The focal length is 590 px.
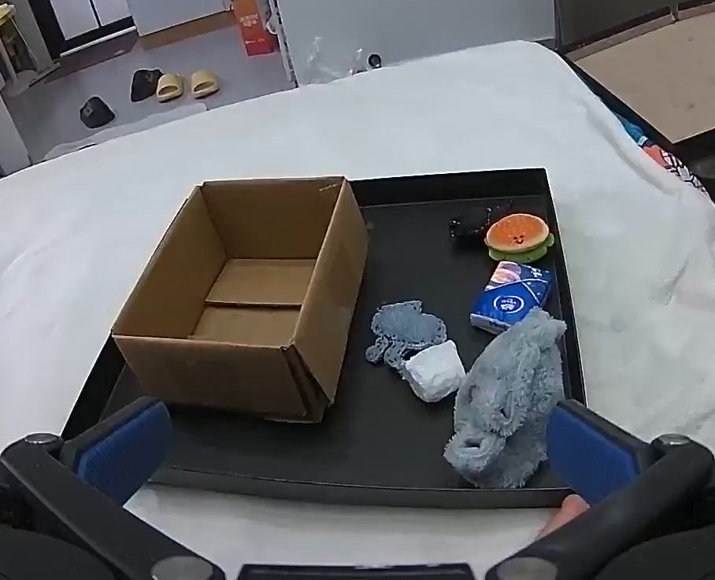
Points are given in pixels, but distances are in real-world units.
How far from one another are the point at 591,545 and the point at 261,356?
1.066 ft

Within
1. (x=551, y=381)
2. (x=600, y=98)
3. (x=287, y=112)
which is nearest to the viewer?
(x=551, y=381)

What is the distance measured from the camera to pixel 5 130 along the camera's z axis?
1.797 m

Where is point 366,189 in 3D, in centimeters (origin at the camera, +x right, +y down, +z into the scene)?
(0.9, -10.4, 59.9)

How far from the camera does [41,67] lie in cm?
289.8

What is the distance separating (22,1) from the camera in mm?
2699

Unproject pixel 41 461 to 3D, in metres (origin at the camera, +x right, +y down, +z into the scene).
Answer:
(-0.049, 0.027, 0.079)

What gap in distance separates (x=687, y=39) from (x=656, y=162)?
1.212 feet

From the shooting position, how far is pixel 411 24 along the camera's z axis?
1.729m

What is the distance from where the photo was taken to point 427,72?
844 millimetres

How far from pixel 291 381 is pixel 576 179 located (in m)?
0.387

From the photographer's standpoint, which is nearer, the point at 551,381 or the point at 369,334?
the point at 551,381

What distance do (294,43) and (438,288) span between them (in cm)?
151.6

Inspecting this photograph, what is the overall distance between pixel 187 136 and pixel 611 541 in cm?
87.3

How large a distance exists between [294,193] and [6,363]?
369mm

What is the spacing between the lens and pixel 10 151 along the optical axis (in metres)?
1.817

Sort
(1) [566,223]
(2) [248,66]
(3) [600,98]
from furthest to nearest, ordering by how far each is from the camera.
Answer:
(2) [248,66]
(3) [600,98]
(1) [566,223]

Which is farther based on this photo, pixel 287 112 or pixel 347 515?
pixel 287 112

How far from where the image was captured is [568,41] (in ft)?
2.872

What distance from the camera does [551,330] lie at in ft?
1.252

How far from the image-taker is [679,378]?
394 millimetres

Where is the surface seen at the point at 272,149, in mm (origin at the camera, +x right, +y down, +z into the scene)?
(-113, -186, 759)

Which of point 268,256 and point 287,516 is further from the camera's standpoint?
point 268,256
